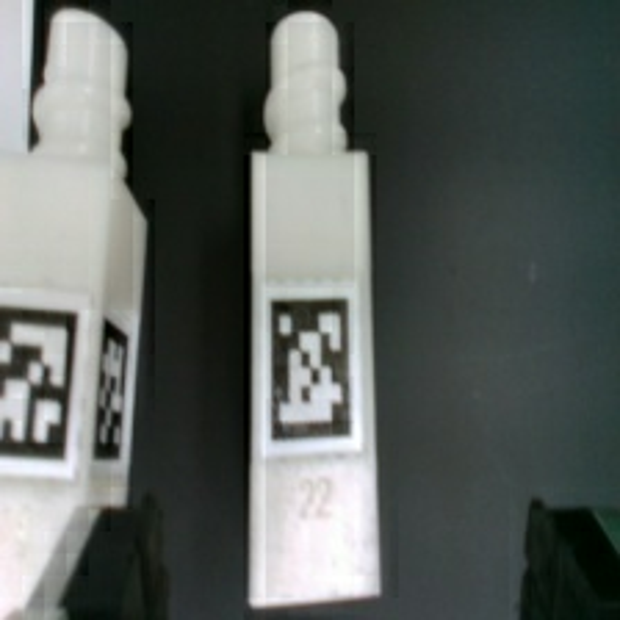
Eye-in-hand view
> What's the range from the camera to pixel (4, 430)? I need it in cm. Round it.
10 centimetres
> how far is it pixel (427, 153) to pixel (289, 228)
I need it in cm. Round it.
6 centimetres
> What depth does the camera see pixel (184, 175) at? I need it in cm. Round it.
14 centimetres
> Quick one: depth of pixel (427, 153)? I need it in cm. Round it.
15 centimetres
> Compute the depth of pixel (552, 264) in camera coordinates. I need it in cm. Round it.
15 centimetres
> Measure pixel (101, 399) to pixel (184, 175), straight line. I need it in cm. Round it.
5 centimetres
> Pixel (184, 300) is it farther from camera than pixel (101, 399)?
Yes
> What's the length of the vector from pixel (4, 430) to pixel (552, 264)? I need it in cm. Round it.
17 centimetres
